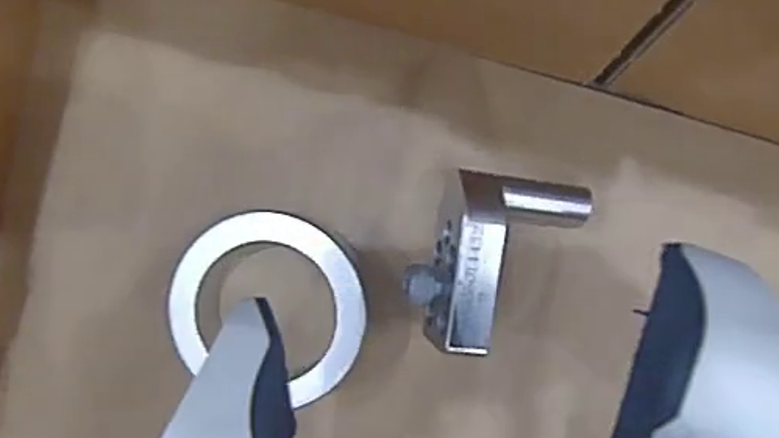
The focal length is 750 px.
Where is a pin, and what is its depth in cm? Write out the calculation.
Location: (480, 245)
Opposite edges: (423, 328), (532, 181)
Apparent span = √((532 - 423)² + (328 - 181)²) = 183 px
True span ≈ 4.4 cm
Distance = focal length × true span / apparent span = 750 × 4.4 / 183 = 18.0 cm
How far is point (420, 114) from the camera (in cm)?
18.8
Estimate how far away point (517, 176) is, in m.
0.188
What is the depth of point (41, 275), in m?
0.201
